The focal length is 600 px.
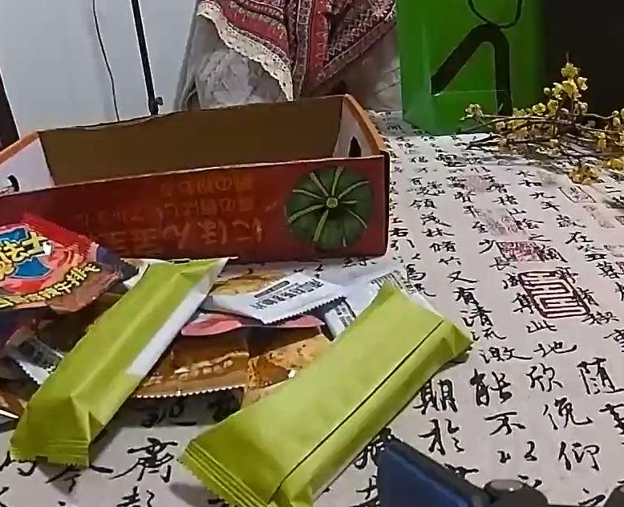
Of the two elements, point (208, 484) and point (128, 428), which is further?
point (128, 428)

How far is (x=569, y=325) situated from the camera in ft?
1.050

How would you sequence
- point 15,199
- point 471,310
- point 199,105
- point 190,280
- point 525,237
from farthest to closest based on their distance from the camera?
1. point 199,105
2. point 525,237
3. point 15,199
4. point 471,310
5. point 190,280

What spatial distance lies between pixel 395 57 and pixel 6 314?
1230 mm

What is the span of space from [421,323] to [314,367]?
0.060m

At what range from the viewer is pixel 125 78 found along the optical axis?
73.72 inches

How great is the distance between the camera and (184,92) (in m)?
1.389

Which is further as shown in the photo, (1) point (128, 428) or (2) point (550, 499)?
(1) point (128, 428)

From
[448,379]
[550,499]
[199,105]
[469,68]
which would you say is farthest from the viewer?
[199,105]

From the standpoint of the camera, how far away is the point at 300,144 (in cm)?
60.1

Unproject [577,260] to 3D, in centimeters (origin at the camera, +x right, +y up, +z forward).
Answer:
(18.9, -0.1, 39.3)

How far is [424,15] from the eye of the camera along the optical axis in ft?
2.121

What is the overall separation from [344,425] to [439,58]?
55.4 centimetres

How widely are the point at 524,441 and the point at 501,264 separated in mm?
172

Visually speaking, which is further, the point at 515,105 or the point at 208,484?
the point at 515,105

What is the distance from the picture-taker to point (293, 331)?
29.4 cm

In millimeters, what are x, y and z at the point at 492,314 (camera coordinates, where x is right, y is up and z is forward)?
(106, -33, 335)

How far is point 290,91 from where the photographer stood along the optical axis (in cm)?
122.5

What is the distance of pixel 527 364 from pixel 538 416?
0.036 m

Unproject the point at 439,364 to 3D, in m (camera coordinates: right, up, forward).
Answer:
(0.062, -0.051, 0.277)

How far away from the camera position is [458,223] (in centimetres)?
45.8

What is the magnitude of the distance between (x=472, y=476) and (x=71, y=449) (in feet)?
0.548

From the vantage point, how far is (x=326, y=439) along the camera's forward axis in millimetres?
216
